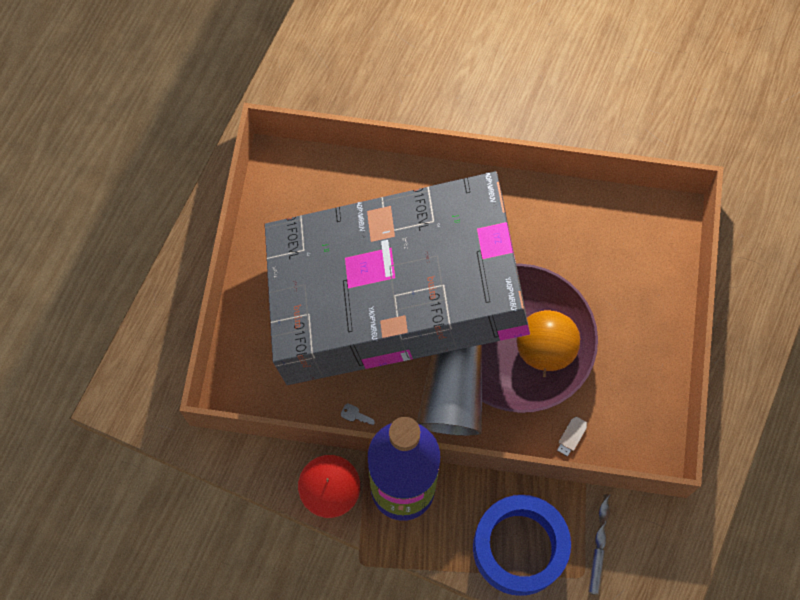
closest to cam between the key seen at column 355, row 414 and the bottle seen at column 403, row 469?
a) the key
b) the bottle
Answer: b) the bottle
Using depth, how far is the box seen at column 392, row 280 from the bottle seen at column 403, row 469?
a) 25 centimeters
b) 17 centimeters
c) 8 centimeters
d) 12 centimeters
Answer: a) 25 centimeters
Work out how far pixel column 799, row 558 is from the camera's viewpoint.
a) 220 centimeters
b) 107 centimeters
c) 314 centimeters
d) 153 centimeters
Answer: a) 220 centimeters
distance camera the box seen at column 392, row 280
a) 142 centimeters
b) 85 centimeters
Answer: a) 142 centimeters
Camera distance of pixel column 517, row 236?
a) 339 centimeters
b) 159 centimeters
Answer: b) 159 centimeters
How far off is pixel column 574, row 157 from whoever took this picture?
a) 668 centimeters
b) 157 centimeters
c) 76 centimeters
d) 323 centimeters
Answer: b) 157 centimeters
